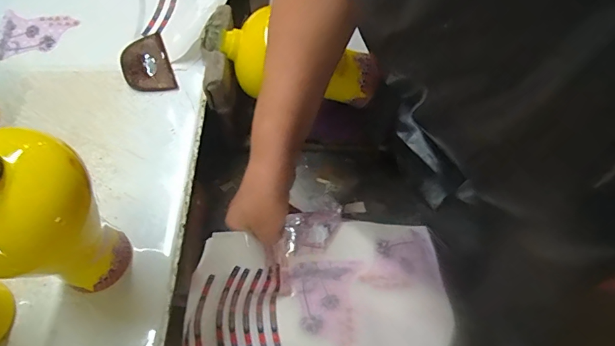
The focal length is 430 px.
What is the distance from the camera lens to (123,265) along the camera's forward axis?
38.4 centimetres

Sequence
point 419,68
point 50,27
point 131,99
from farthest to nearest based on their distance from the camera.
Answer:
point 50,27
point 131,99
point 419,68

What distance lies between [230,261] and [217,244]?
2.9 centimetres

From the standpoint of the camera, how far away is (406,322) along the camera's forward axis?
0.501 m

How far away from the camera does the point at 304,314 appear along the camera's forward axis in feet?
1.620

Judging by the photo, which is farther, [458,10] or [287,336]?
[287,336]

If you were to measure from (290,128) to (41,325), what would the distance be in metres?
0.298

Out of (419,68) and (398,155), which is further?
(398,155)

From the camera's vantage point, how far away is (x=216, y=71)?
1.557 feet

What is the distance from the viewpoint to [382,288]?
0.509m

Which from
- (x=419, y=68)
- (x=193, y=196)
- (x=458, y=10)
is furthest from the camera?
(x=193, y=196)

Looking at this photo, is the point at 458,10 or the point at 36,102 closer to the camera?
the point at 458,10

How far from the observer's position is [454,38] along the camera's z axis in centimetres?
28.1

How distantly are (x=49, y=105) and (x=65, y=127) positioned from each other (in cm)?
4.3

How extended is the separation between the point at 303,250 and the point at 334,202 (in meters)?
0.069

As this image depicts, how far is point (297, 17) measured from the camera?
0.379 meters

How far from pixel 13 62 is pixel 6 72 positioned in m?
0.016

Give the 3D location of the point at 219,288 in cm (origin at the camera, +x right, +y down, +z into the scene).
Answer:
(-9.9, 13.0, 46.1)

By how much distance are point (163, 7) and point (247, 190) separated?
306mm

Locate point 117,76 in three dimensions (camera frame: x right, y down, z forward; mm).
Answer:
(-233, -117, 506)

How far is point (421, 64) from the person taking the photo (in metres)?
0.321

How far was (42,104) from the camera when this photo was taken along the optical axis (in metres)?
0.482

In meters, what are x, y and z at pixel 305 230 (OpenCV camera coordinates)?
(-0.005, 0.069, 0.502)
